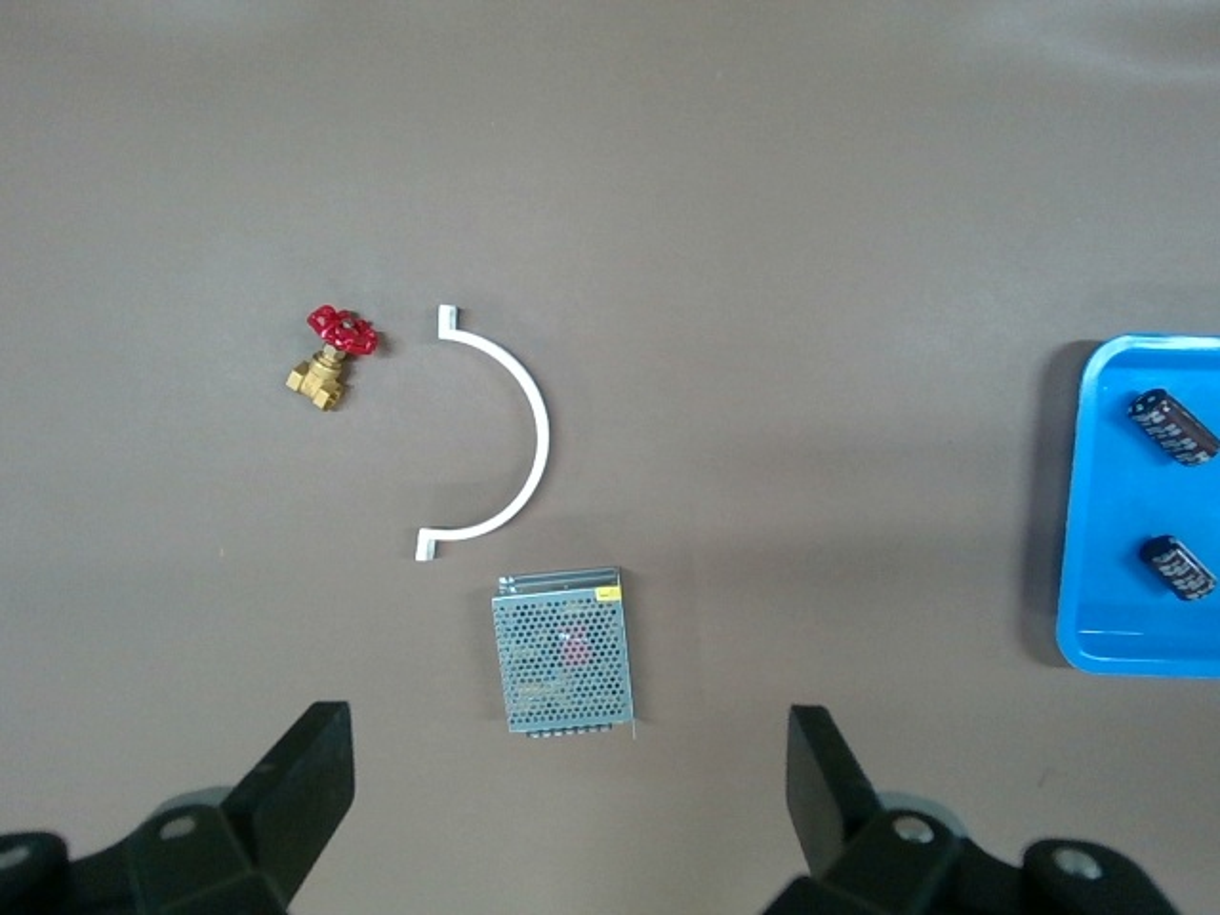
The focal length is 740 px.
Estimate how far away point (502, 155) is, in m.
0.562
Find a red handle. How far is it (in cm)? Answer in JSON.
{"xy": [353, 334], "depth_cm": 54.0}
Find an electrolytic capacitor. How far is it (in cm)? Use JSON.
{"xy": [1158, 414], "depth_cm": 55.3}
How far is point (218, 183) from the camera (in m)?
0.565
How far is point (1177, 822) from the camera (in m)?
0.618
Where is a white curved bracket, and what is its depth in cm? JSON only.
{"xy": [447, 315], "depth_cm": 55.3}
